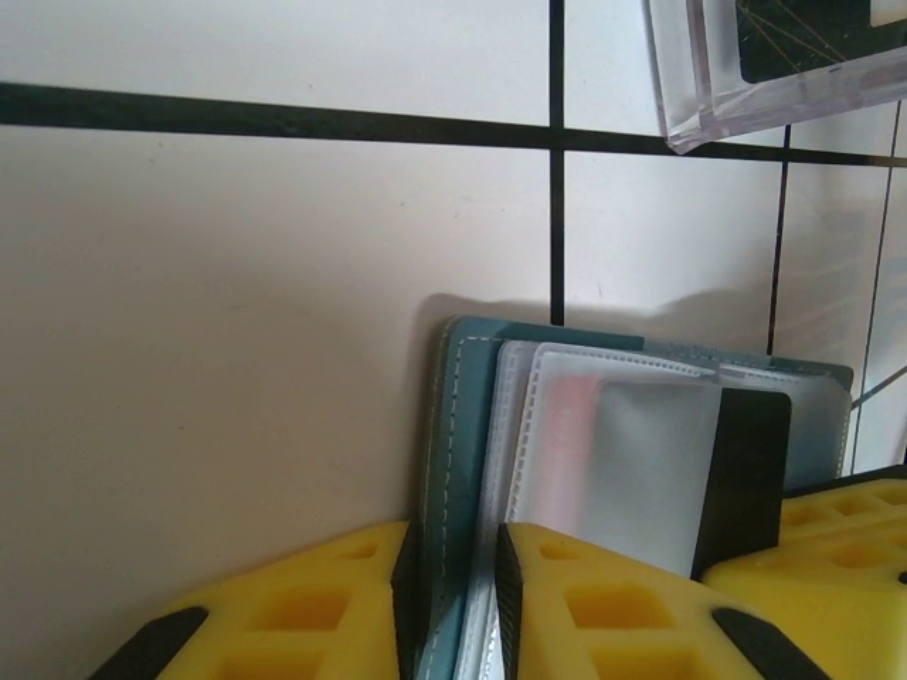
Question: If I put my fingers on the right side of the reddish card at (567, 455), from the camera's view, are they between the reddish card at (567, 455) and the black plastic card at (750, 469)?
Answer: yes

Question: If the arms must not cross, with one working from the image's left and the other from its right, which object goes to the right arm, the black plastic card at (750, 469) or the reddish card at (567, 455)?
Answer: the black plastic card

